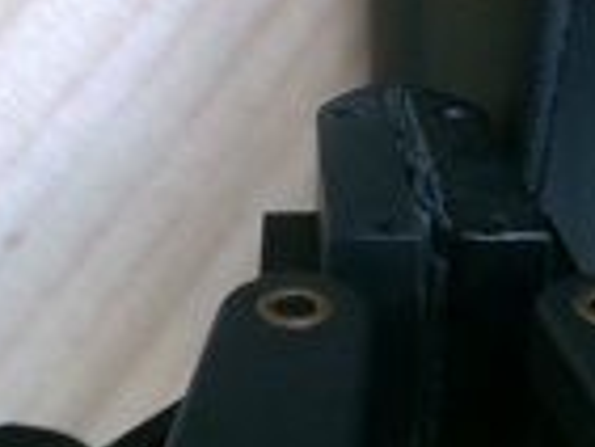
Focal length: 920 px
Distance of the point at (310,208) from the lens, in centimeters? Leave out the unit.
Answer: 13.6
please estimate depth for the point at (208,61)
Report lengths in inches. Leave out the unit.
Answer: 5.4
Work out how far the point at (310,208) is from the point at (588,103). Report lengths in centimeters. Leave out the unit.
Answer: 5.7
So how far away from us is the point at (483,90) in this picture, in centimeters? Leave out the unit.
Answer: 11.0
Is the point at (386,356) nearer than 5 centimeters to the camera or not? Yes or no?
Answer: No.
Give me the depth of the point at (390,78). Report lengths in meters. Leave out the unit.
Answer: 0.140
